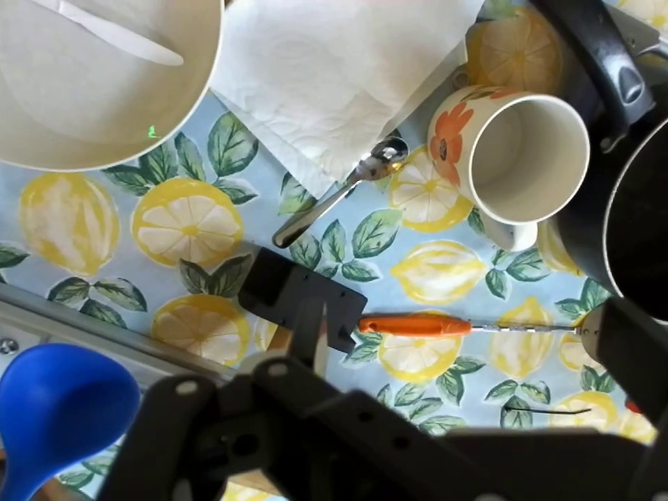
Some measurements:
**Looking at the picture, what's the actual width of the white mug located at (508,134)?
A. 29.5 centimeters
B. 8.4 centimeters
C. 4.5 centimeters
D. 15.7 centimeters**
B

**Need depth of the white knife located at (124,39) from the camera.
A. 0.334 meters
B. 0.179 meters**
A

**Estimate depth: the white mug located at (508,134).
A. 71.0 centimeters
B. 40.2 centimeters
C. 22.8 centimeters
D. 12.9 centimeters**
B

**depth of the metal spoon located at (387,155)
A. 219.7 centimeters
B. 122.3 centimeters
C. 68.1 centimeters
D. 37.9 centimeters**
D

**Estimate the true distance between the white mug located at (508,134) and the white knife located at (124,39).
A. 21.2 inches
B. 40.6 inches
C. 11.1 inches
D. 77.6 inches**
C

